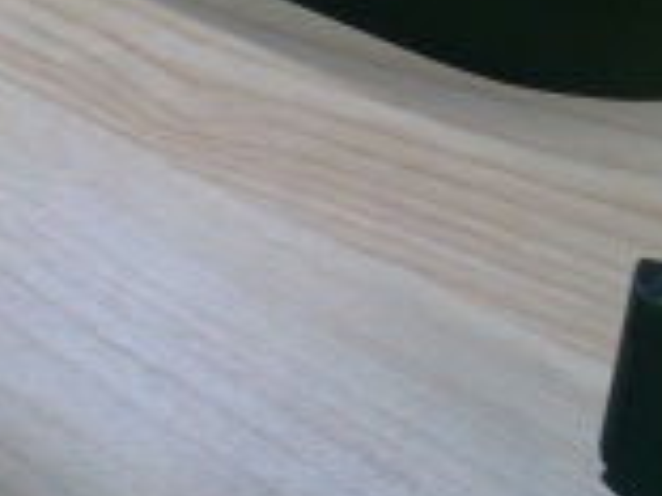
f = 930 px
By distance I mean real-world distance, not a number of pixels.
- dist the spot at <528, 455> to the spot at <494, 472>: 0.2 inches.
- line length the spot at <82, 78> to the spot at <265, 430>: 2.8 inches.
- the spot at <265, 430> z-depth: 5.0 inches.
